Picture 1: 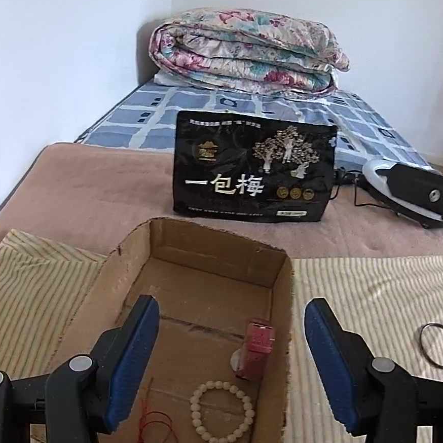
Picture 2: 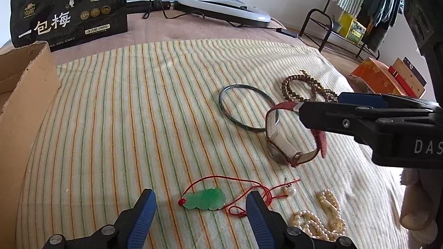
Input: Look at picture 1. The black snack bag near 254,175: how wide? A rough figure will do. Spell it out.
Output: fifteen centimetres
